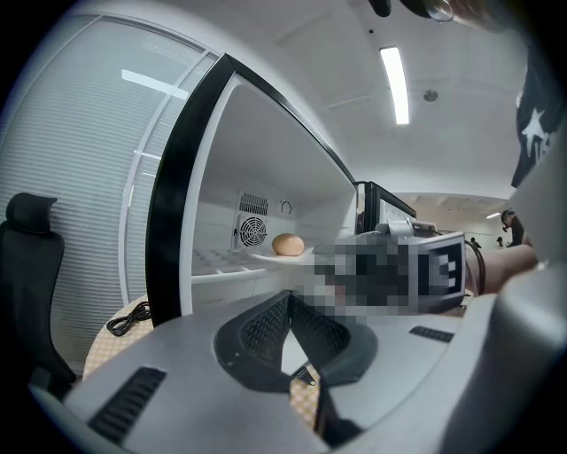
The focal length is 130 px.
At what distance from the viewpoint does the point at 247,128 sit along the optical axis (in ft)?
0.488

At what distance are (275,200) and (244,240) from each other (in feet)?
0.522

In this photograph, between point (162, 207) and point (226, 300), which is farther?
point (226, 300)

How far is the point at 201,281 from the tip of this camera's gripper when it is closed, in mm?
92

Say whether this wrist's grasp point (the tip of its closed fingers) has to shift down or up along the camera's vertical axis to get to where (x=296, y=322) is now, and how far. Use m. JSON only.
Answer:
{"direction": "down", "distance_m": 0.022}

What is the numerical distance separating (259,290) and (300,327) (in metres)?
0.321

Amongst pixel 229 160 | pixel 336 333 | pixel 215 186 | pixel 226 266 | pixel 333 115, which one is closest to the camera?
pixel 336 333

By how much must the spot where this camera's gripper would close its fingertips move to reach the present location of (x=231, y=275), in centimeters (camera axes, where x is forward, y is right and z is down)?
(3.3, -7.0, 0.3)

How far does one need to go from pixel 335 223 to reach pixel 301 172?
0.609ft

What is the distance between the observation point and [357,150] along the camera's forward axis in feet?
9.386

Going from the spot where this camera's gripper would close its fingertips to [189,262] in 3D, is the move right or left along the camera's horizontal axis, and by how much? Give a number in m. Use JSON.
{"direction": "left", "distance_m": 0.076}

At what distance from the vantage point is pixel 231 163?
23.2cm

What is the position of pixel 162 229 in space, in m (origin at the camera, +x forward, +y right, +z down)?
(0.065, -0.075, 0.002)

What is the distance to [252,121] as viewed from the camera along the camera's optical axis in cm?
13.9

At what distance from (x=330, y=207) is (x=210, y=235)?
333mm

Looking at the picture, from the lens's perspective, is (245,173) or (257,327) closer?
(257,327)

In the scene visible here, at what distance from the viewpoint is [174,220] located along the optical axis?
0.069 metres

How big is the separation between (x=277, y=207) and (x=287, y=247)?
0.206 meters

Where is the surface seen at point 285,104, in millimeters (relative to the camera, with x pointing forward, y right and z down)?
(129, 0, -149)

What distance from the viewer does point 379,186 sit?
0.332m

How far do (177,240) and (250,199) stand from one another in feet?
0.931

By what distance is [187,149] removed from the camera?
0.070 meters

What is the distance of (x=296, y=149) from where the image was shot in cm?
19.9

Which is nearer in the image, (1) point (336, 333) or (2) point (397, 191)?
(1) point (336, 333)

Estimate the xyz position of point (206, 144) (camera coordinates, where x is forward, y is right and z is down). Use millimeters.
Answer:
(82, -58, -61)

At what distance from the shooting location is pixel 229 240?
0.997 ft

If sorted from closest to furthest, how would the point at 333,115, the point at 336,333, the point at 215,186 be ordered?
the point at 336,333 → the point at 215,186 → the point at 333,115
